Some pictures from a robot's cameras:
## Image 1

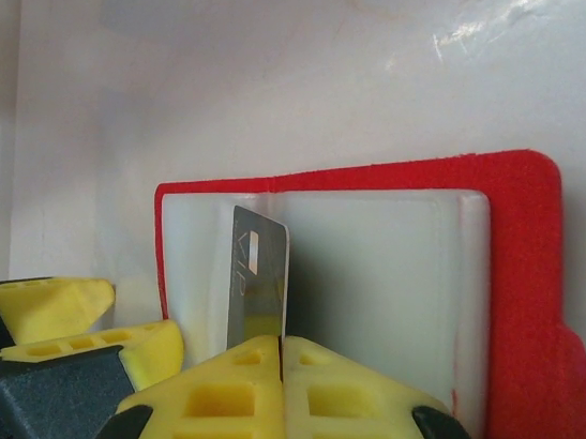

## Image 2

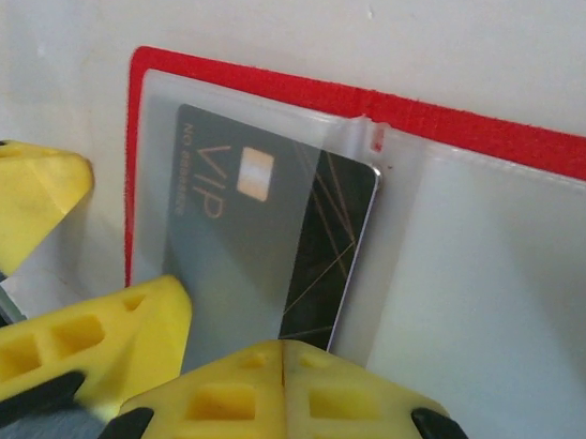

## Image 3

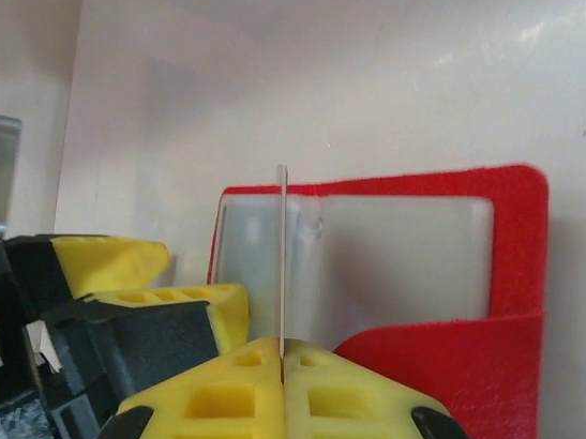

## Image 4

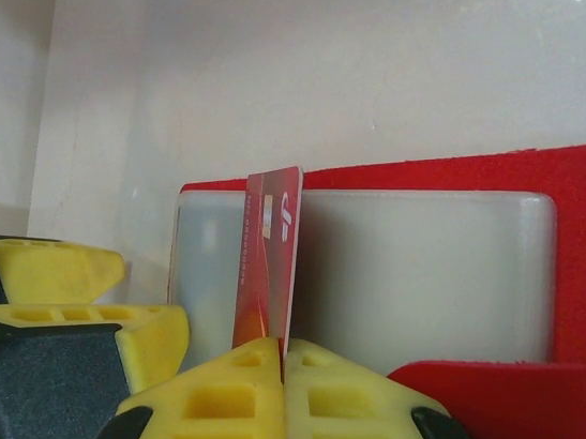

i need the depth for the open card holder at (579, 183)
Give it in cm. 7.1cm.
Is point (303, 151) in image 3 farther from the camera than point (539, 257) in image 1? Yep.
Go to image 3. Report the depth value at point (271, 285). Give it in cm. 16.5cm.
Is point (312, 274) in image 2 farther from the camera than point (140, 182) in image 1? Nope.
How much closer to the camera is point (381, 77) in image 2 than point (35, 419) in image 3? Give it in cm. 4.0cm.
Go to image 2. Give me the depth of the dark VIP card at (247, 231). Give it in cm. 10.1cm.
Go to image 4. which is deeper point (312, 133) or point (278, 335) Point (312, 133).
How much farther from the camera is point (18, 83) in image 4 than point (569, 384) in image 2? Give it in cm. 45.7cm.
